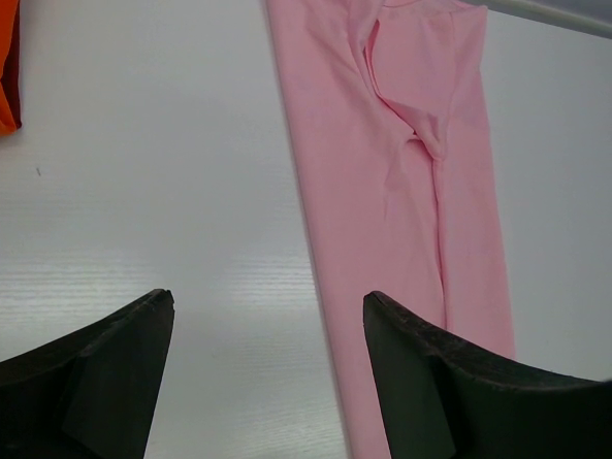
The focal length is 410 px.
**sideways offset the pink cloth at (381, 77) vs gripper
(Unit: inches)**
right: 4 inches

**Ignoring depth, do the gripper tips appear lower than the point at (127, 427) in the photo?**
no

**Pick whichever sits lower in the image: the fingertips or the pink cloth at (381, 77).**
the fingertips

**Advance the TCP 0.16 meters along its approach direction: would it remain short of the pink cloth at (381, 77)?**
yes

